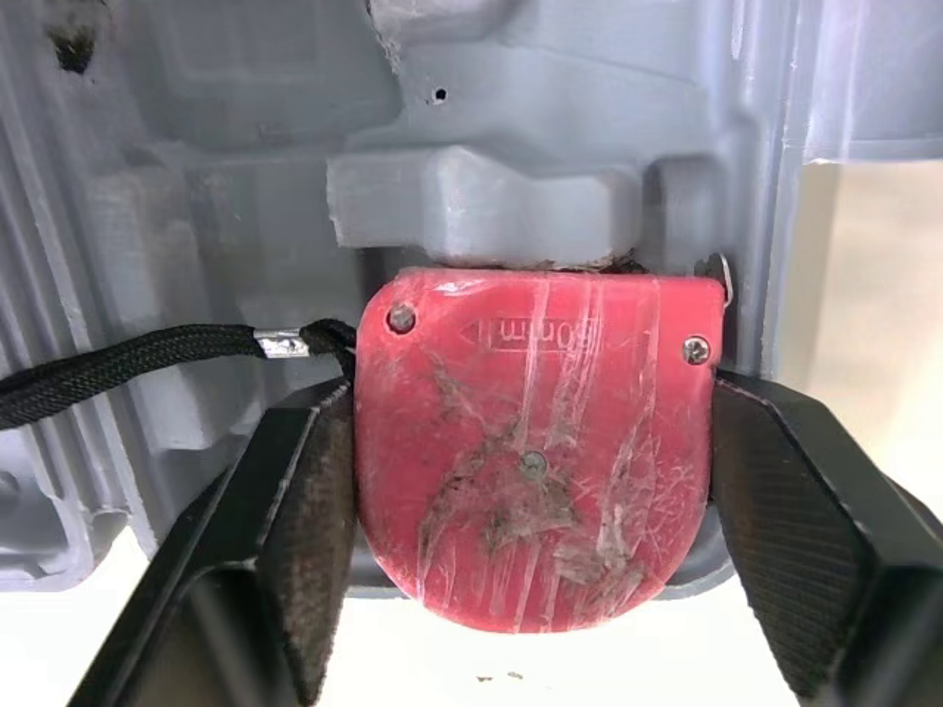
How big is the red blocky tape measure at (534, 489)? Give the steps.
Actual span ≈ 5.6 cm
Opposite edges: (530, 630), (541, 272)
Span in the image = √((541 − 530)² + (630 − 272)²) = 358 px
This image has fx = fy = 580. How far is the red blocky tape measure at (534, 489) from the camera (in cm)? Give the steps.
Distance = focal length × actual span ÷ span in the image = 580 × 5.6 ÷ 358 = 9.1 cm
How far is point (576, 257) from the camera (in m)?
0.091
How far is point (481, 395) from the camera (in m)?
0.088
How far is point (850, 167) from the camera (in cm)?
9.3
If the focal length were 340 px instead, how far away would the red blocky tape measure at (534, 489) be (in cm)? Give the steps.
Distance = focal length × actual span ÷ span in the image = 340 × 5.6 ÷ 358 = 5.3 cm
